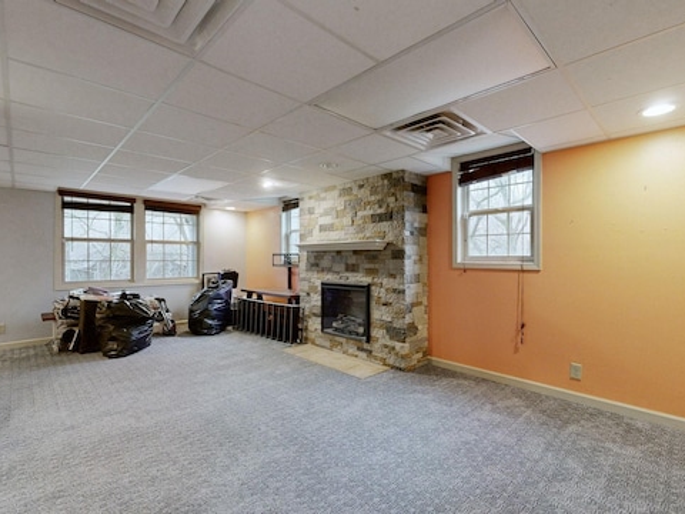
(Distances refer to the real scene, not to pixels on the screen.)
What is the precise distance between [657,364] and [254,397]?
3420 mm

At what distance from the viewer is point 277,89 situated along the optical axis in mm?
2253

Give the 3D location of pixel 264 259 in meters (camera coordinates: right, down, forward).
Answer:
(-1.50, 0.05, 7.27)

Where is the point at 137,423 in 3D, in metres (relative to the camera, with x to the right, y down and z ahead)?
(-1.58, 1.31, 2.95)

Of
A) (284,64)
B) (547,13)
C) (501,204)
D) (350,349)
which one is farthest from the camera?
(350,349)

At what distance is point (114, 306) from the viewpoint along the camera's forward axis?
5.05 meters

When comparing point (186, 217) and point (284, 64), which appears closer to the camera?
point (284, 64)

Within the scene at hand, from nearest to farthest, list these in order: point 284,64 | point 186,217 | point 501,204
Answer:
point 284,64 → point 501,204 → point 186,217

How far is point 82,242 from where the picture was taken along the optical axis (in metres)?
6.17

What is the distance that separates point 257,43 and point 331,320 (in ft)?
12.4

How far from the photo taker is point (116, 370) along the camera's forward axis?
14.2ft

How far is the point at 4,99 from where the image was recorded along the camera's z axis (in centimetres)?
258

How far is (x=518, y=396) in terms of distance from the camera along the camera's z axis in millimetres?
3168

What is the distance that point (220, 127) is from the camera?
296 cm

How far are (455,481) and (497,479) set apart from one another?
253 millimetres

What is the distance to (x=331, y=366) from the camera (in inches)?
167

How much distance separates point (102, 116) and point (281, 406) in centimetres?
269

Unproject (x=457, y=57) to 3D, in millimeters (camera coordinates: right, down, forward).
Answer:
(614, -1047, 1809)

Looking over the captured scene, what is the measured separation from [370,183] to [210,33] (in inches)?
114

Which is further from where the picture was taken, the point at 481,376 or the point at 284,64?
the point at 481,376

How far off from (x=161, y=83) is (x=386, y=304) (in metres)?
3.04

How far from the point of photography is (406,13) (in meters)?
1.49

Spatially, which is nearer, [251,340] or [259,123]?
[259,123]
